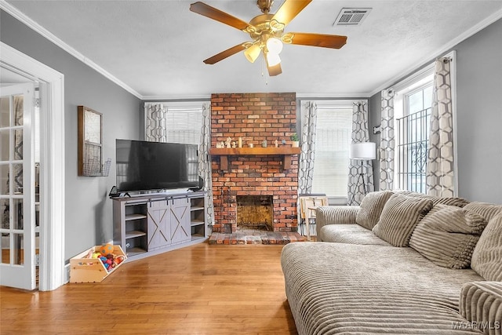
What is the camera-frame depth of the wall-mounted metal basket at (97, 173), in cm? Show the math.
Edges: (83, 168), (110, 167)
Physical size parallel to the image plane ≈ 33.8 cm
Apparent size = sqrt((110 - 83)^2 + (168 - 167)^2) = 27 px
Focal length ≈ 250 px
Distance from the camera = focal length * physical size / apparent size = 250 * 33.8 / 27 = 313.0 cm
